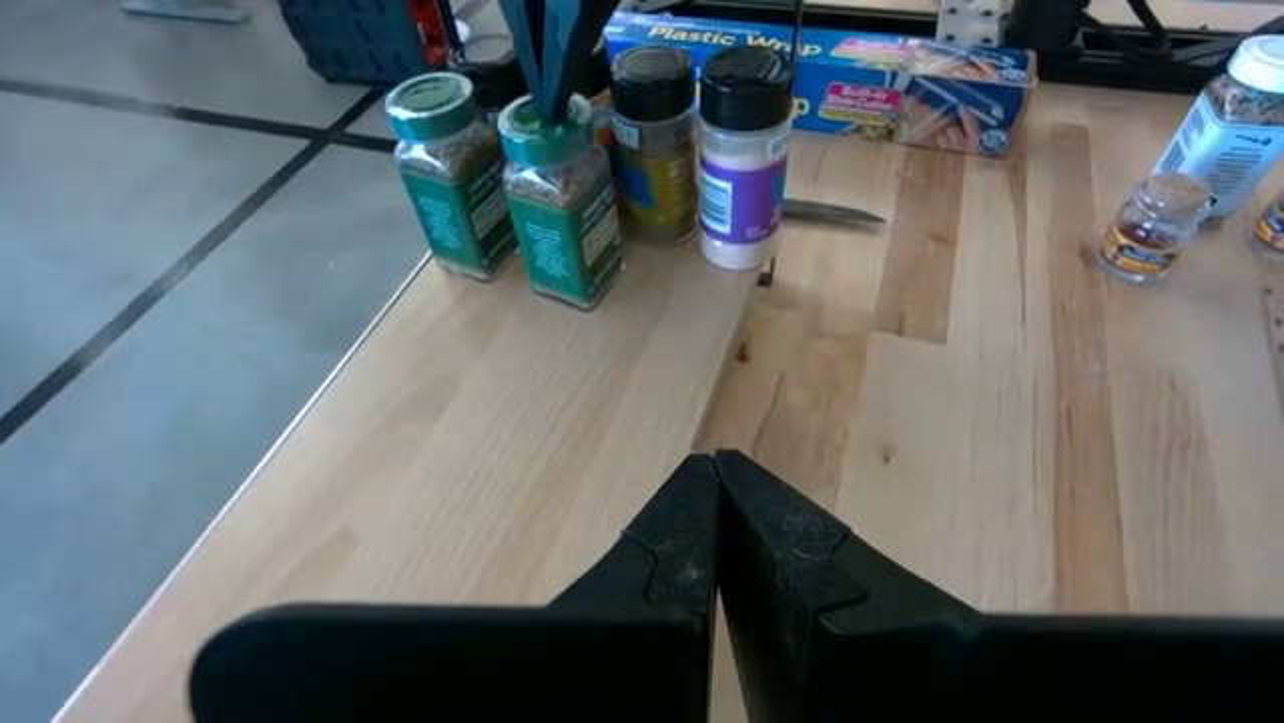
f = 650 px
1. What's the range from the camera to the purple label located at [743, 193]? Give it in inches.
13.1 in
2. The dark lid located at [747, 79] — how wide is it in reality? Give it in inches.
1.6 in
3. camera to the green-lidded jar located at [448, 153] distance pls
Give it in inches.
12.7 in
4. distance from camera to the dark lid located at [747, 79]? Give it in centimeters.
29.6 cm
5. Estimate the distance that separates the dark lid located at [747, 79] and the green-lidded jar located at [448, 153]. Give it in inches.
5.9 in
